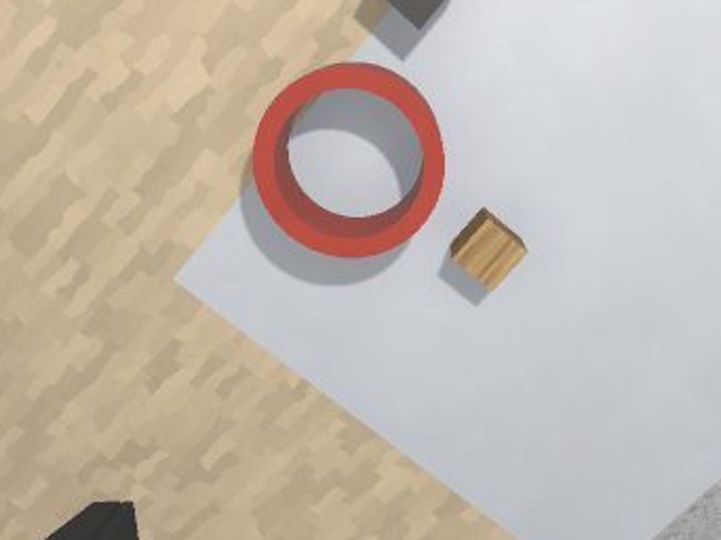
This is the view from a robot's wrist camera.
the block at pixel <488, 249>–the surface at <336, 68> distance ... 12.6 centimetres.
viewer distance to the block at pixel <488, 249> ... 42.6 centimetres.
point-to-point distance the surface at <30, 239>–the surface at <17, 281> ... 2.8 centimetres.
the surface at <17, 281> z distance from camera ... 48.3 centimetres.
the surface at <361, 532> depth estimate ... 52.1 centimetres.
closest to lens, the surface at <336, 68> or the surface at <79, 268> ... The surface at <336, 68>.
